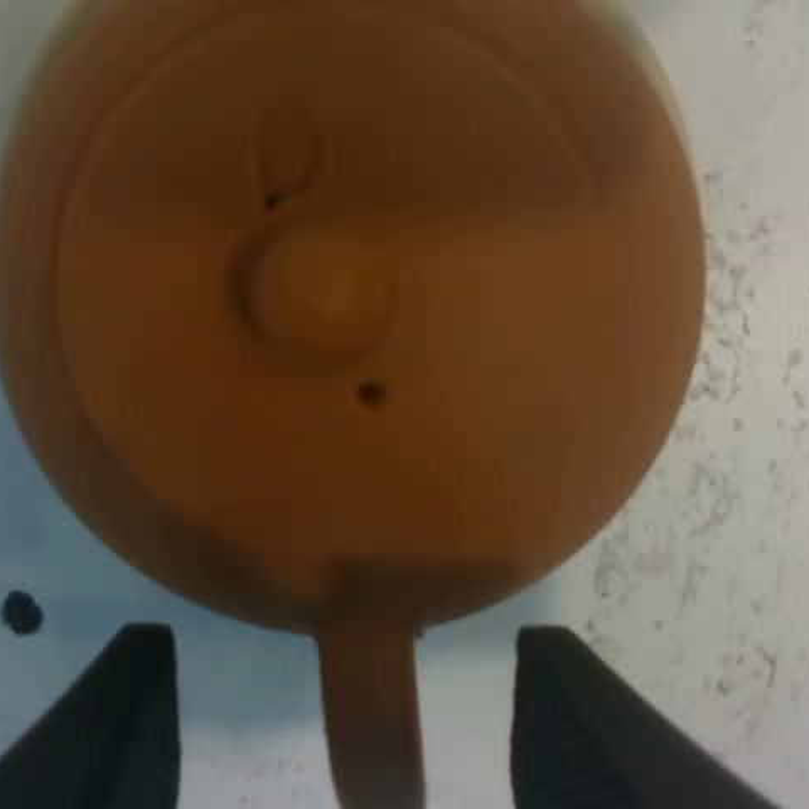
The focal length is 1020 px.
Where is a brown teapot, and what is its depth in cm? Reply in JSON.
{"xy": [344, 304], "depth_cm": 10.1}
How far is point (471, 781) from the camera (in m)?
0.185
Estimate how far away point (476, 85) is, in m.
0.104
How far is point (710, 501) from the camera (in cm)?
17.5
